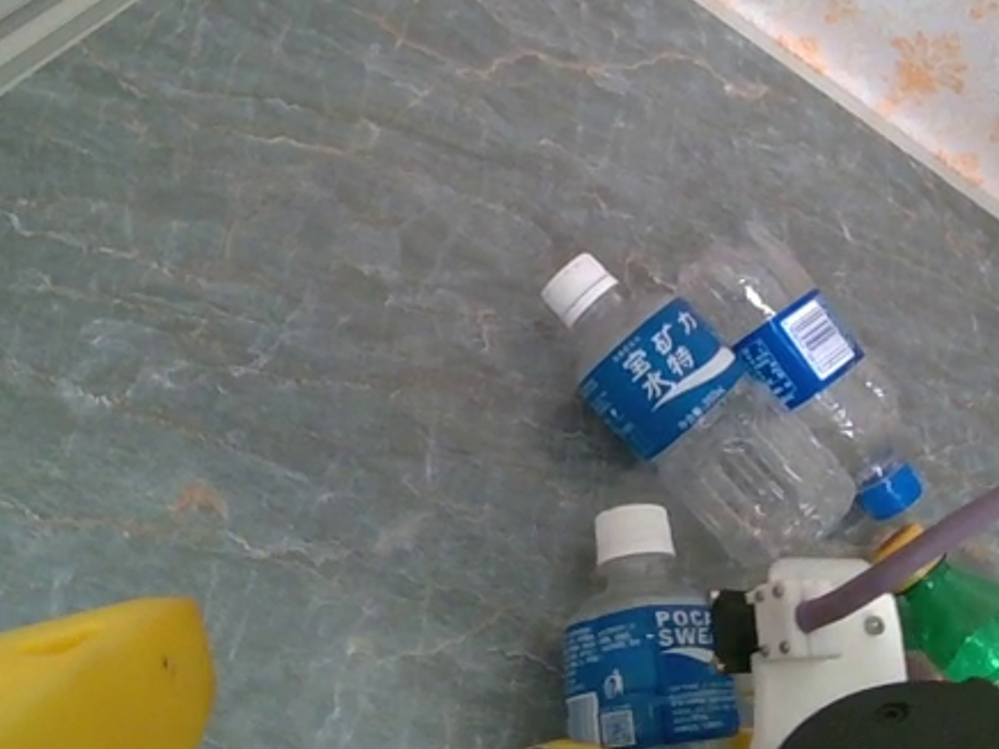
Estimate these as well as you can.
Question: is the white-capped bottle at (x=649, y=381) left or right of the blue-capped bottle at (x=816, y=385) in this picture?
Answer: left

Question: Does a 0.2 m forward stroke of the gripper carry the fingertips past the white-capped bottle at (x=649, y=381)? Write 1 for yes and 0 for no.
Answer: 0

